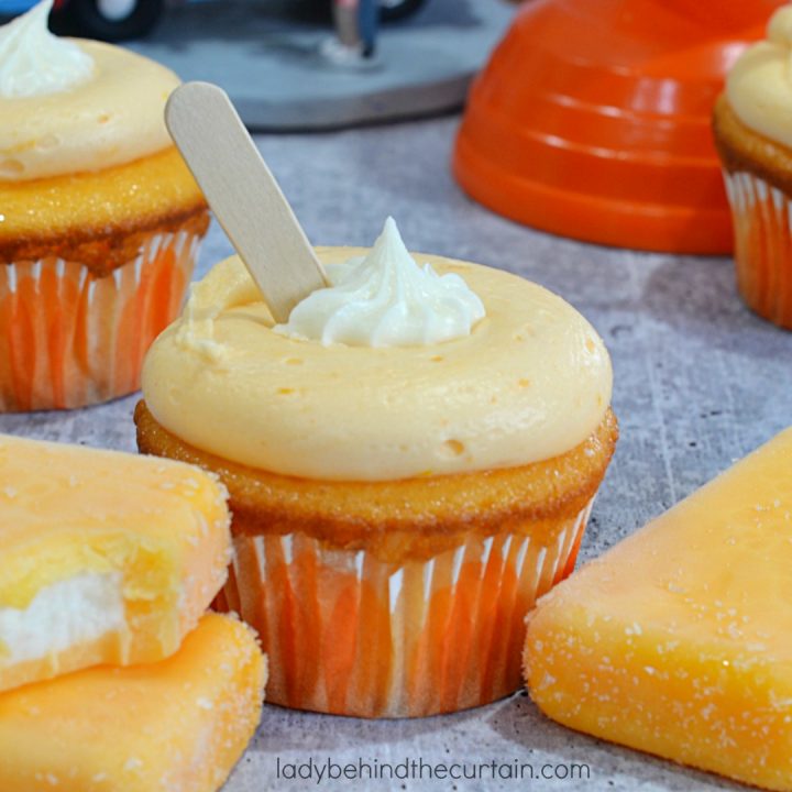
The physical width of the wooden popsicle stick comes out to 1 centimetre.
The z-distance from the camera to the wooden popsicle stick is 38 centimetres.
End to end, the white frosting swirl at column 385, row 301 spans about 3 centimetres.
